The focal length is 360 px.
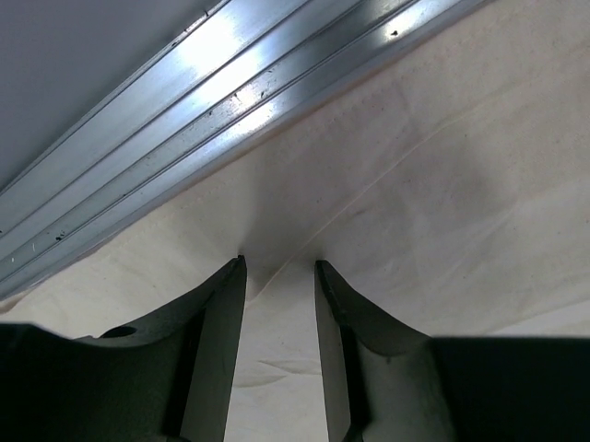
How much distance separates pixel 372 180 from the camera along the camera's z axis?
0.440 feet

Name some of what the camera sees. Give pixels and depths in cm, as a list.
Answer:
- aluminium rail (211, 74): 12.7 cm

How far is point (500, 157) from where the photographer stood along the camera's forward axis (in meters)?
0.125

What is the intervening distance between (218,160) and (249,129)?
0.058 ft

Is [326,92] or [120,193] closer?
[326,92]

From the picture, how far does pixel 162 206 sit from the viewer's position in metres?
0.154

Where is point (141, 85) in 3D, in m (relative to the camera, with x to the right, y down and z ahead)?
(-0.056, -0.051, 0.131)

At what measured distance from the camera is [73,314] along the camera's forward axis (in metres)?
0.195

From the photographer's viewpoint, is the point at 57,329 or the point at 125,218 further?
the point at 57,329

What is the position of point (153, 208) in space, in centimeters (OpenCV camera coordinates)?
(-6.0, -0.6, 15.5)

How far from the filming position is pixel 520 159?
12.4 centimetres

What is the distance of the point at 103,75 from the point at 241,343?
0.448 feet

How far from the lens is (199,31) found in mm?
121

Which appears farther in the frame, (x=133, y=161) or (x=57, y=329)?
(x=57, y=329)

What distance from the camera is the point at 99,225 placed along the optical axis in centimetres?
16.4

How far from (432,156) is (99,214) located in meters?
0.142

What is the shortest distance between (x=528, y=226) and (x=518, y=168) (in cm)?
2.5

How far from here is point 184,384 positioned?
71 millimetres
